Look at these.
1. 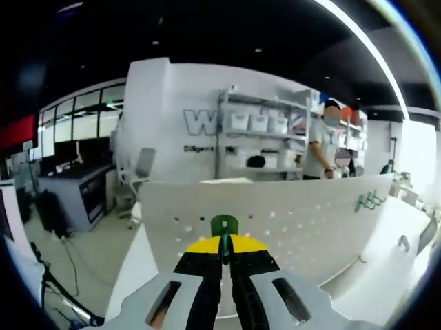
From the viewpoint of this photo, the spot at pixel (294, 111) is 2.64 m away.
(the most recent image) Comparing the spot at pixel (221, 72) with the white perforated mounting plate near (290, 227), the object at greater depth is the spot at pixel (221, 72).
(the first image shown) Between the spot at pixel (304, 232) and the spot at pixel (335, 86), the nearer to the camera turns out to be the spot at pixel (304, 232).
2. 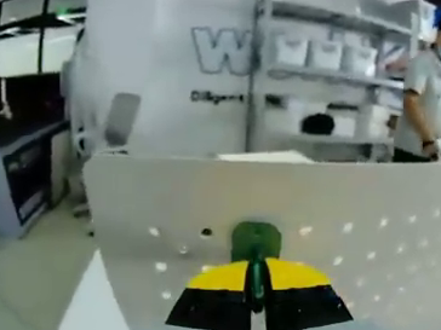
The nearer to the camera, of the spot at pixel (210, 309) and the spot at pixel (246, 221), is the spot at pixel (210, 309).
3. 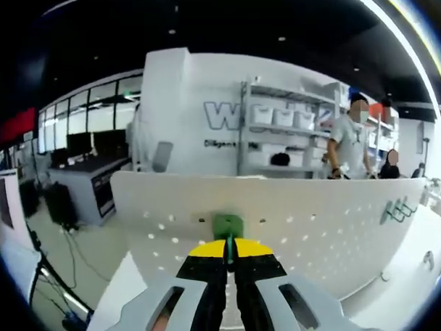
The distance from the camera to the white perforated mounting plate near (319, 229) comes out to 0.13 m.
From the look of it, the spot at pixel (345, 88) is 1.84 m from the camera.
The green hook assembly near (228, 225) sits 0.12 m from the camera.
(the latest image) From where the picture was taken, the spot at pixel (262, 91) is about 2.05 m away.
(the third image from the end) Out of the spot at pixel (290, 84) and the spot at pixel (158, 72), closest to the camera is the spot at pixel (158, 72).
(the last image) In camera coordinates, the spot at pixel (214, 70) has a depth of 2.27 m.
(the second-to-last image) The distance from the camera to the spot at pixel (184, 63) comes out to 2.37 m.
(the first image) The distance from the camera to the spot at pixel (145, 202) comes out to 0.13 m.
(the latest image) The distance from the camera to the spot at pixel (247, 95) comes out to 1.80 m.
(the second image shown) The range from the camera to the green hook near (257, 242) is 0.12 m.
